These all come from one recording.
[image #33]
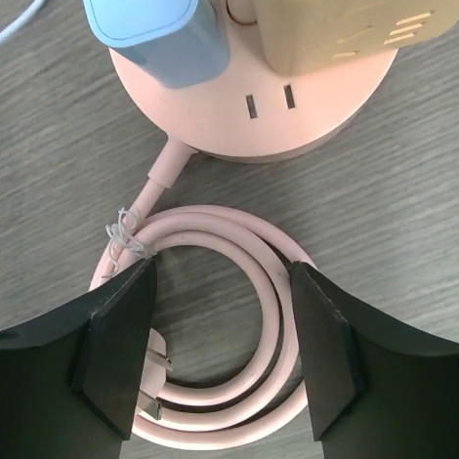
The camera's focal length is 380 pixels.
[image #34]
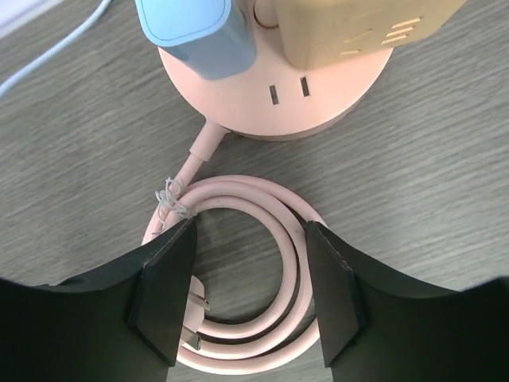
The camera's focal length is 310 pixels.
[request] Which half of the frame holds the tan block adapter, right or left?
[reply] Right.
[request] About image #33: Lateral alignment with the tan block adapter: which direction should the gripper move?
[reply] Right.
